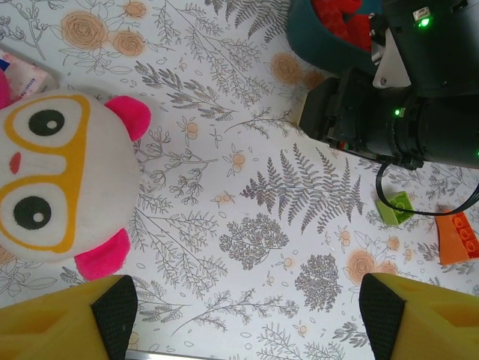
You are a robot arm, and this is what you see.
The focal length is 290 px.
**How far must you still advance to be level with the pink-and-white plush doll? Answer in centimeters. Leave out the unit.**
9.1

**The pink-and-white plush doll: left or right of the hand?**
left

